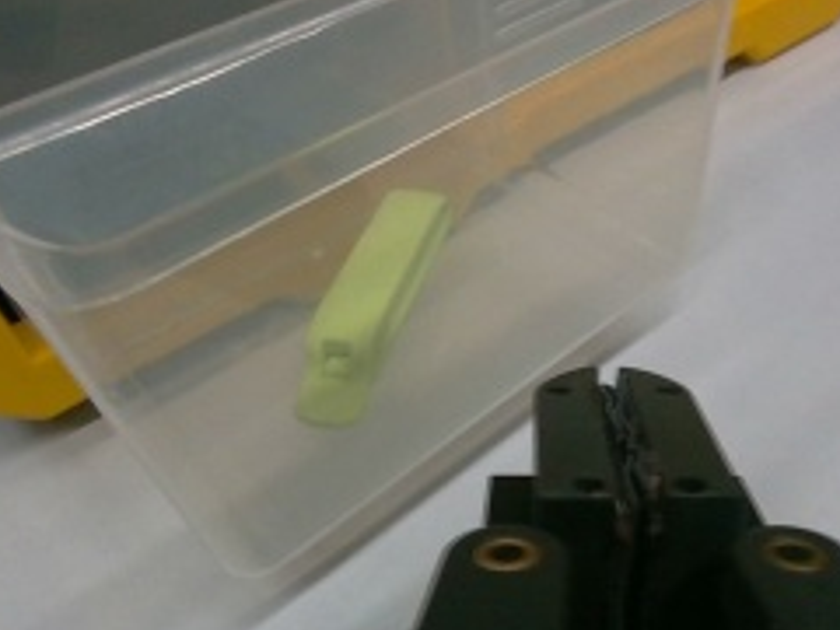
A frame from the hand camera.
Relative to the camera, the lime-green clip sits at a depth of 4.1 in.
Measured end to end, the lime-green clip is approximately 1.4 in.
